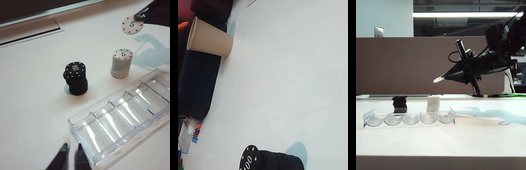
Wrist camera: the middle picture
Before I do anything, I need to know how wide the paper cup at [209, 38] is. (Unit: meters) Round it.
Somewhere near 0.06m.

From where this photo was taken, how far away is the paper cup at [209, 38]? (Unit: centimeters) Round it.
About 57cm.

